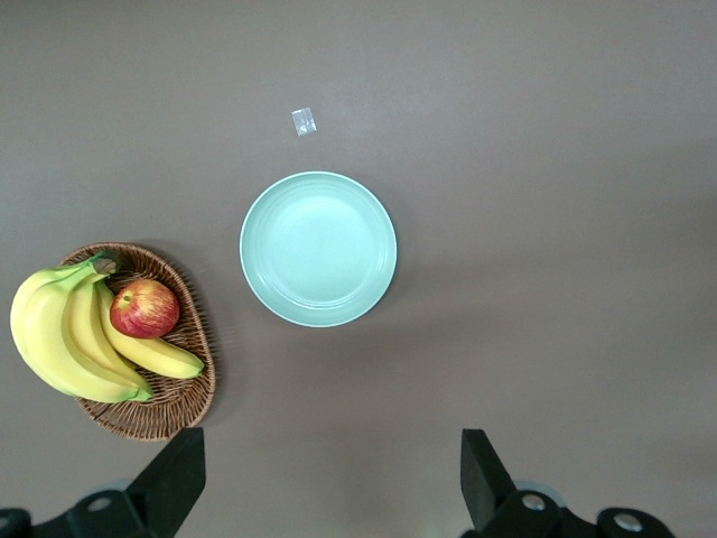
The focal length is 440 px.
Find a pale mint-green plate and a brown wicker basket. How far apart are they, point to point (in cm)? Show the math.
Pale mint-green plate: pixel (318, 249), depth: about 56.4 cm
Brown wicker basket: pixel (168, 409), depth: about 61.3 cm
Offset across the image: about 31.3 cm
Depth offset = 61.3 - 56.4 = 4.9 cm
Straight-line distance = sqrt(offset across the image^2 + depth offset^2) = sqrt(31.3^2 + 4.9^2) = 31.7 cm
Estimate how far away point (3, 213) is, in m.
0.574
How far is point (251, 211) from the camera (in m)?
0.533
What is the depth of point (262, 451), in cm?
63.3
